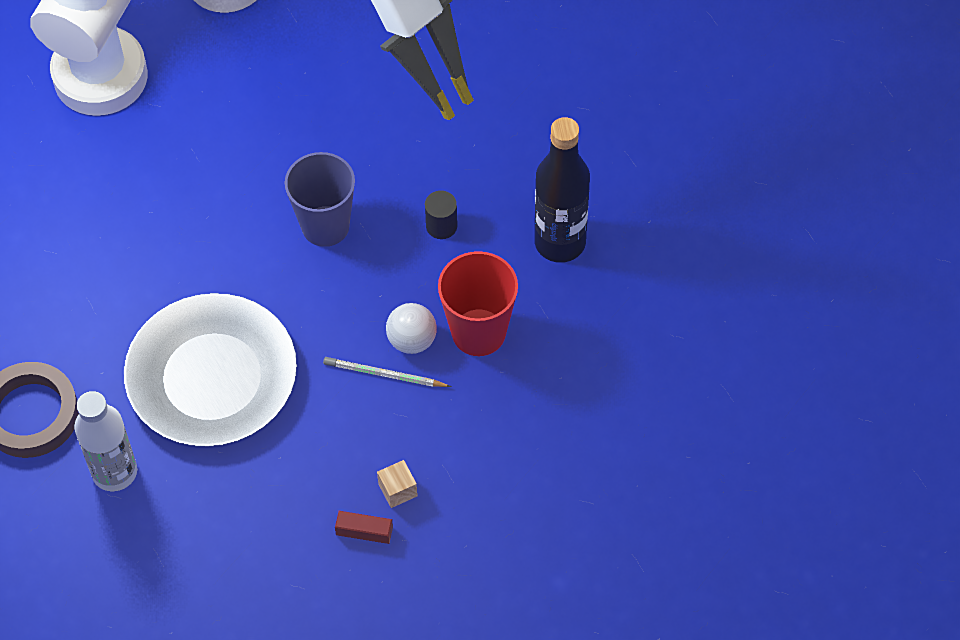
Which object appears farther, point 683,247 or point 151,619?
point 683,247

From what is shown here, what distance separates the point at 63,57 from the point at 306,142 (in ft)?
1.020

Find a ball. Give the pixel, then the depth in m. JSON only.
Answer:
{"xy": [411, 328], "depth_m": 2.534}

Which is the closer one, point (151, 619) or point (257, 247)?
point (151, 619)

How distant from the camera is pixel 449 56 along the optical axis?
2.476 m

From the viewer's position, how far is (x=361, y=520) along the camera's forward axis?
8.054 feet

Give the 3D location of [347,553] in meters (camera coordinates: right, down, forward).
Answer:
(-0.143, 0.251, 2.461)

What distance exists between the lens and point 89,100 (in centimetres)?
271.1

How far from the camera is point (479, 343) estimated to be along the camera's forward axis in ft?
8.333

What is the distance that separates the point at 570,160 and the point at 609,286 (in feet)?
0.664

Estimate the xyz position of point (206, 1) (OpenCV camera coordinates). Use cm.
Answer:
(-33.4, -38.9, 279.5)

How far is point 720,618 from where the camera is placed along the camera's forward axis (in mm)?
2421

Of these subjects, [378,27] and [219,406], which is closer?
[219,406]

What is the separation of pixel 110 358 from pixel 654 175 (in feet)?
2.188

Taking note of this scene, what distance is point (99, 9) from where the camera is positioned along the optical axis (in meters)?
2.606

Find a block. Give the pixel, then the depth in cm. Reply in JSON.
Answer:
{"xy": [364, 527], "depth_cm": 245.1}

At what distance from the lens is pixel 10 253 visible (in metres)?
2.647

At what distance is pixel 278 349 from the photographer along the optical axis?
2565mm

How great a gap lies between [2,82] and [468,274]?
2.131 ft
